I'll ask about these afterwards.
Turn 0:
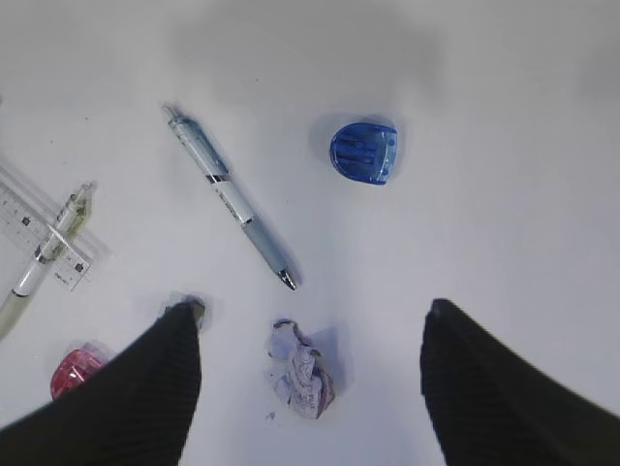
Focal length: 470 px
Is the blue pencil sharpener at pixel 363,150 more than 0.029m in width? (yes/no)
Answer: Yes.
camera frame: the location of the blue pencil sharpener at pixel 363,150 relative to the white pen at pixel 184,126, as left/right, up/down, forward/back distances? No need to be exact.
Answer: Right: 0.12m, then down: 0.02m, then back: 0.02m.
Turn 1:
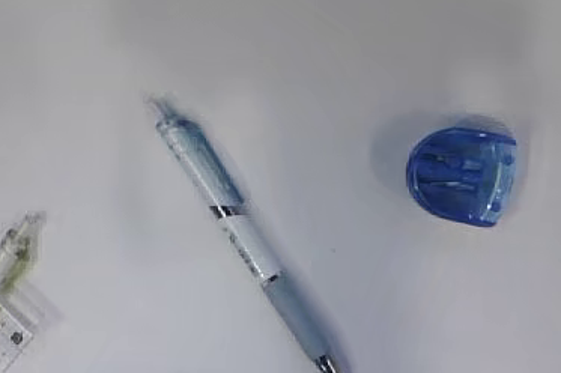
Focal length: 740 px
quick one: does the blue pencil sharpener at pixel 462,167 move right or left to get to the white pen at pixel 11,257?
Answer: Left.
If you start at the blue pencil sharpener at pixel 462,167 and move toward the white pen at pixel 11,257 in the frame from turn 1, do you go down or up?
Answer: Down.
